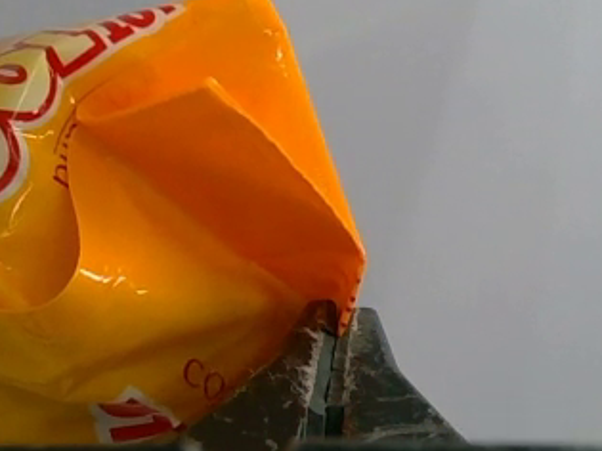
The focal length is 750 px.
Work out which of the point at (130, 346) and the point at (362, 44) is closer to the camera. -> the point at (130, 346)
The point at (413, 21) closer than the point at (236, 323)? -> no
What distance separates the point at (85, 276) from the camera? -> ~10.9 centimetres
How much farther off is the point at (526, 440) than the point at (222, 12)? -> ~51.5 centimetres
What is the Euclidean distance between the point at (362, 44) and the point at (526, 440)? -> ~36.4 centimetres
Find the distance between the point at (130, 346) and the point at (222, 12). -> ~5.4 centimetres
